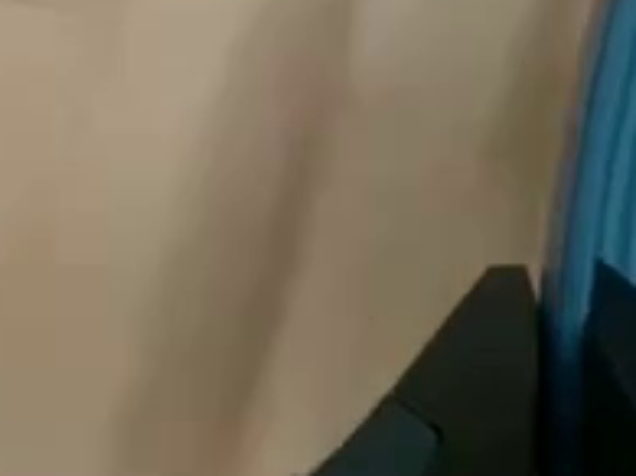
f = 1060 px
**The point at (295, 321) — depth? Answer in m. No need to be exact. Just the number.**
0.21

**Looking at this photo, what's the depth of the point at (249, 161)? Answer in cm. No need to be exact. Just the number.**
21

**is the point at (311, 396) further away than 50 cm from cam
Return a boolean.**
False

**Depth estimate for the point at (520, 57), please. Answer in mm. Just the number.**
220

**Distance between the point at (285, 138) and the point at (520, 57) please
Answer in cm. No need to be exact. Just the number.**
5

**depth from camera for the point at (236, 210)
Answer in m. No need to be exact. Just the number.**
0.21

